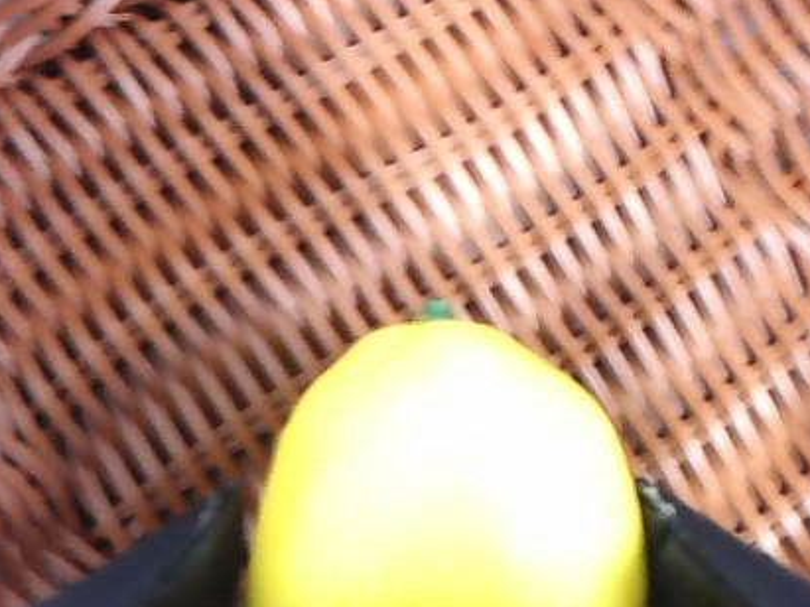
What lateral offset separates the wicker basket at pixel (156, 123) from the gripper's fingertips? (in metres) Left: 0.051 metres.
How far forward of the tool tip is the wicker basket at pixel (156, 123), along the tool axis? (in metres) ~0.052 metres.
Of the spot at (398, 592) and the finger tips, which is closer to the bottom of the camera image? The spot at (398, 592).
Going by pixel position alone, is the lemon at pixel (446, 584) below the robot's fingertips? Yes.
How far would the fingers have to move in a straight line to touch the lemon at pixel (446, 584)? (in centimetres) ~3.4 centimetres.
